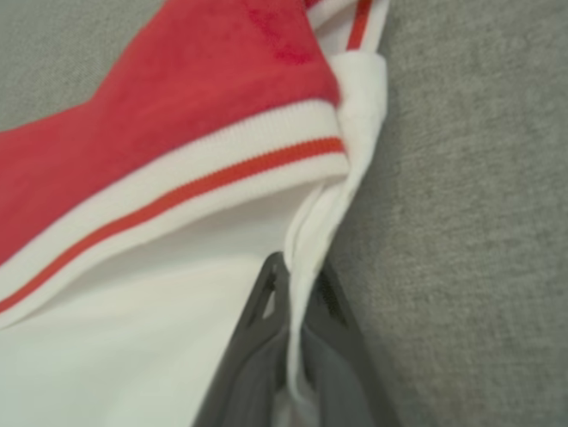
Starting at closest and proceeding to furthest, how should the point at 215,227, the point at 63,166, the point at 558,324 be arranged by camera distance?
the point at 558,324 → the point at 215,227 → the point at 63,166

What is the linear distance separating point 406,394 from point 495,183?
0.044 m

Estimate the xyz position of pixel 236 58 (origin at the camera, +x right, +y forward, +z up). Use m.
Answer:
(-0.010, 0.093, 0.034)

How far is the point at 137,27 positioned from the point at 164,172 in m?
0.089

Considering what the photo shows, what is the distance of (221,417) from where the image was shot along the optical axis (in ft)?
0.204

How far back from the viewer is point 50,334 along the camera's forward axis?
0.348ft

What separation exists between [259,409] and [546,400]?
0.047 m

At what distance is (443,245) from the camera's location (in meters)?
0.083

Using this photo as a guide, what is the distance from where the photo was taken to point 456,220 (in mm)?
84

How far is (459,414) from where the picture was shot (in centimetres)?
7.3

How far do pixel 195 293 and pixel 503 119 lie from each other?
75 millimetres

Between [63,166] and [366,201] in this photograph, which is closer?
[366,201]

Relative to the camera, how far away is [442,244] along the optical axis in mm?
83

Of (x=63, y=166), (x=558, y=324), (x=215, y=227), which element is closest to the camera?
(x=558, y=324)

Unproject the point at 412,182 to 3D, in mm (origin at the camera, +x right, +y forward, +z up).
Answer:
(27, 90, 6)

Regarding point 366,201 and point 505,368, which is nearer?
point 505,368

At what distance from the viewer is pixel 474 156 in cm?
8.6

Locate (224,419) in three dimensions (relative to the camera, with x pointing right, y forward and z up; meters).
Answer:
(-0.009, 0.062, -0.031)

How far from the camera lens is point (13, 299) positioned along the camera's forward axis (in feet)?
0.369

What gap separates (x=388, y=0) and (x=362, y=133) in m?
0.036

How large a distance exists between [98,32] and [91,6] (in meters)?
0.023

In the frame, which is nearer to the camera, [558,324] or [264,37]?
[558,324]

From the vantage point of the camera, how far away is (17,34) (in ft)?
0.679
